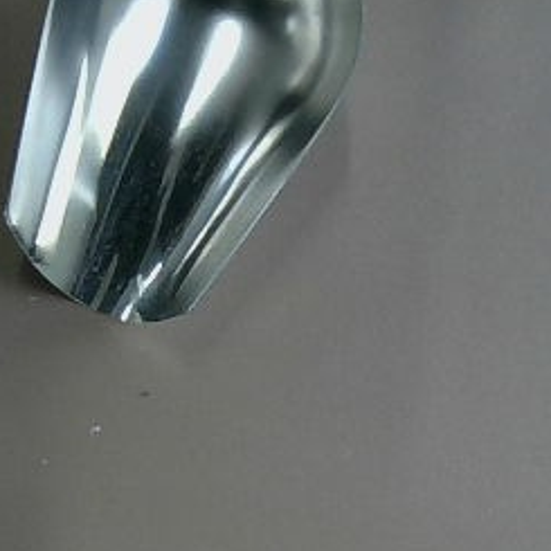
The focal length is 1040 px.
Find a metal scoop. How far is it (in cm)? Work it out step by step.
Position in the image: (205, 12)
Edge pixels: (39, 54), (317, 128)
Apparent size = √((317 - 39)² + (128 - 54)²) = 288 px
Physical size ≈ 9.1 cm
Depth = focal length · physical size / apparent size = 1040 · 9.1 / 288 = 32.9 cm
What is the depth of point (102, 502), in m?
0.358
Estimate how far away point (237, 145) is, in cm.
33.8
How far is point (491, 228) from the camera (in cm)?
36.7
